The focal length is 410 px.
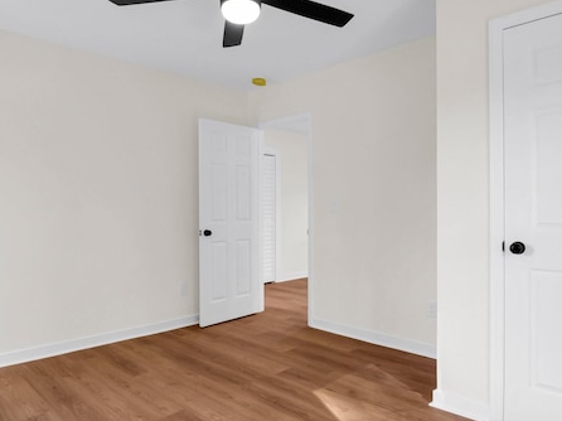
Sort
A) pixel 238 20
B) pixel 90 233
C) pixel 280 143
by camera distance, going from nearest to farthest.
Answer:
pixel 238 20
pixel 90 233
pixel 280 143

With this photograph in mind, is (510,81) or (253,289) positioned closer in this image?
(510,81)

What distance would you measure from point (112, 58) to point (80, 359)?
261 cm

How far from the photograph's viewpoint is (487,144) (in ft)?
7.41

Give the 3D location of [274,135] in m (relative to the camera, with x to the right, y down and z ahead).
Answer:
(-0.11, -1.23, 6.71)

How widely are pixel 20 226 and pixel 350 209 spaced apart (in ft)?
9.16

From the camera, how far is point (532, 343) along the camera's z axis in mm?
2129

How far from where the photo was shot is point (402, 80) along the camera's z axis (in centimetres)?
349

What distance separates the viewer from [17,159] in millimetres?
3249

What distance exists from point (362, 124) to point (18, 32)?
2912 mm

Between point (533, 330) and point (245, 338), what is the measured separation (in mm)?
2443

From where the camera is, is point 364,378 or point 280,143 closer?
point 364,378

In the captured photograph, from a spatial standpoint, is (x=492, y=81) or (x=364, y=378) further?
(x=364, y=378)

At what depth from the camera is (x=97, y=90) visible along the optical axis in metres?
3.67

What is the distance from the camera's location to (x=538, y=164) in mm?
2095

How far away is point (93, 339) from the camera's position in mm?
3639

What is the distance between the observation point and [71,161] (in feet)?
11.6

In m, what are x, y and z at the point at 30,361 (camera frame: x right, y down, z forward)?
(-1.97, 1.19, 3.28)

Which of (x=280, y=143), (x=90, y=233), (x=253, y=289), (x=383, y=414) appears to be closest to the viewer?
(x=383, y=414)

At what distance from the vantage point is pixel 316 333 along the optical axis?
3.99 m

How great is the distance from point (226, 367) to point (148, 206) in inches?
68.5

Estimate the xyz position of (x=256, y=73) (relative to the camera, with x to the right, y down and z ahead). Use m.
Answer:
(-0.25, -1.40, 4.19)

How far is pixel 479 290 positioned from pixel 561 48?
4.33ft
